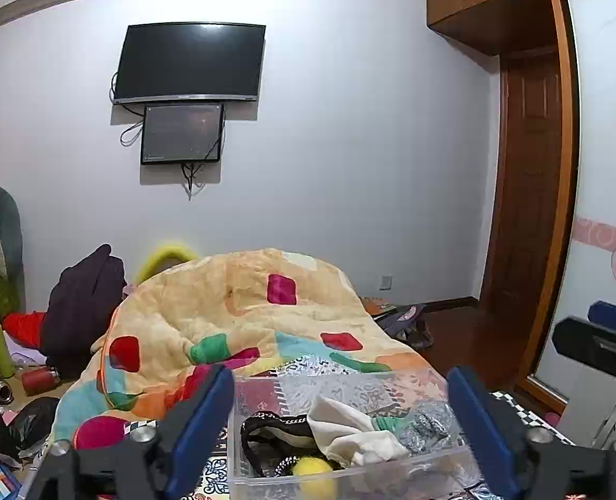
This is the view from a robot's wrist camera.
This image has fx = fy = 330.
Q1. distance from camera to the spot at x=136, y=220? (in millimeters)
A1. Roughly 1487 mm from the viewpoint.

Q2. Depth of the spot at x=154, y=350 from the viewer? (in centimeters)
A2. Roughly 66.8 cm from the viewpoint.

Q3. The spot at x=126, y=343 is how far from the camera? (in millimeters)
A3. 658 mm from the camera.

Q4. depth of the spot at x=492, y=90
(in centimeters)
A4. Around 198.4 cm.

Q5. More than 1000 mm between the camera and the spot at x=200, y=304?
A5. No

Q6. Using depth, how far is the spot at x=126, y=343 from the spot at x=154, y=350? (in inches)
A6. I'd say 3.0 in.

